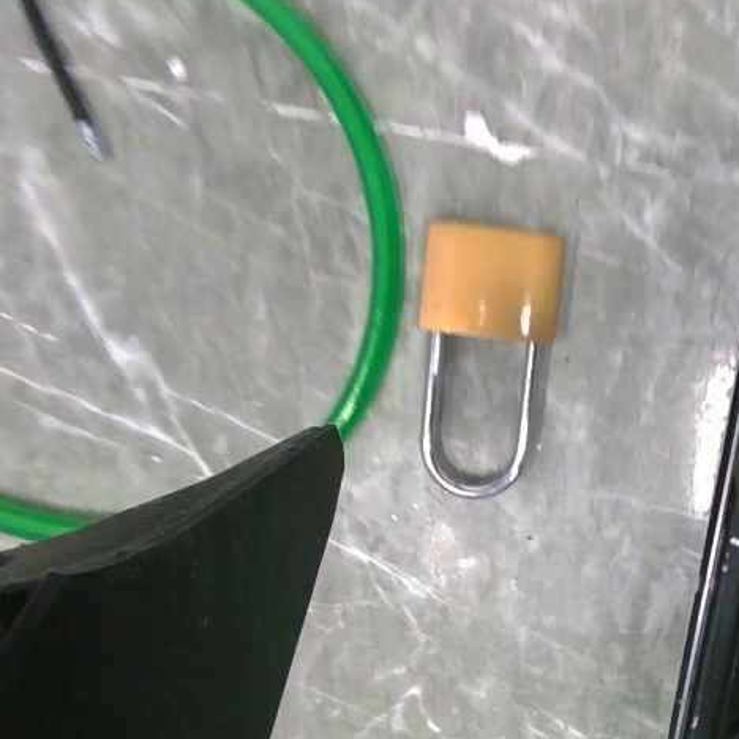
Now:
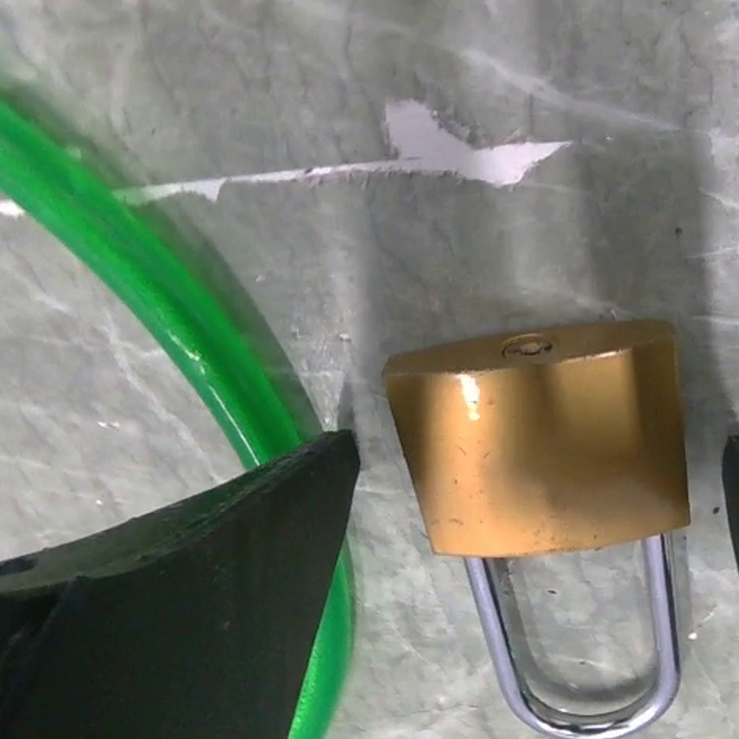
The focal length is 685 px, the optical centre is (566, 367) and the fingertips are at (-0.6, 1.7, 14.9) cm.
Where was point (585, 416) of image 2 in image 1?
[517, 267]
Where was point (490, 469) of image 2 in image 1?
[463, 281]
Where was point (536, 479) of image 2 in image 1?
[483, 291]
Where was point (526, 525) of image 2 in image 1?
[469, 317]
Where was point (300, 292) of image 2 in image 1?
[399, 184]
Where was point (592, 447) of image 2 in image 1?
[515, 285]
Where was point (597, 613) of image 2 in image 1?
[488, 415]
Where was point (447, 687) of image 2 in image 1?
[382, 451]
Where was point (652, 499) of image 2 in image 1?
[537, 325]
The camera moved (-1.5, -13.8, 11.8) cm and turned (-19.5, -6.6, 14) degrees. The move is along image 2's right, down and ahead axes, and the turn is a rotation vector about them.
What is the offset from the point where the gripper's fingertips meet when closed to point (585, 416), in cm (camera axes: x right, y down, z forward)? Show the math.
In image 1: (517, 267)
Lens distortion: small
Corrected for the turn = (517, 267) rotated by (19.5, 6.6, -14) degrees = (539, 16)
Shift in y = 16 − 416 = -400 px
Pixels from centre = 16 − 367 = -351 px
Depth = (focal length × move down − pixels from centre × move ahead) ÷ shift = (685 × (-13.8) − (-351) × 11.8) ÷ (-400) = (-9453 − (-4141.8)) ÷ (-400) = -5311.2 ÷ (-400) = 13.3 cm
Right of the camera = (x − centre x) × depth ÷ focal length = (585 − 566) × 13.3 ÷ 685 = 0.4 cm
Down from the camera = (y − centre y) × depth ÷ focal length = (416 − 367) × 13.3 ÷ 685 = 1.0 cm
From the fingertips = (right, down, depth) − fingertips = (0.4, 1.0, 13.3) − (-0.6, 1.7, 14.9) = (1.0, -0.7, -1.6) cm
Would closing now pinch that exact spot? maybe
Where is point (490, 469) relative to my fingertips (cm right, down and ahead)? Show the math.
In image 1: (463, 281)
Lens distortion: small
Corrected for the turn = (463, 281) rotated by (19.5, 6.6, -14) degrees = (487, 50)
Shift in y = 50 − 469 = -419 px
Pixels from centre = 50 − 367 = -317 px
Depth = (focal length × move down − pixels from centre × move ahead) ÷ shift = (685 × (-13.8) − (-317) × 11.8) ÷ (-419) = (-9453 − (-3740.6)) ÷ (-419) = -5712.4 ÷ (-419) = 13.6 cm
Right of the camera = (x − centre x) × depth ÷ focal length = (490 − 566) × 13.6 ÷ 685 = -1.5 cm
Down from the camera = (y − centre y) × depth ÷ focal length = (469 − 367) × 13.6 ÷ 685 = 2.0 cm
From the fingertips = (right, down, depth) − fingertips = (-1.5, 2.0, 13.6) − (-0.6, 1.7, 14.9) = (-0.9, 0.3, -1.3) cm
Would closing now pinch that exact spot? yes
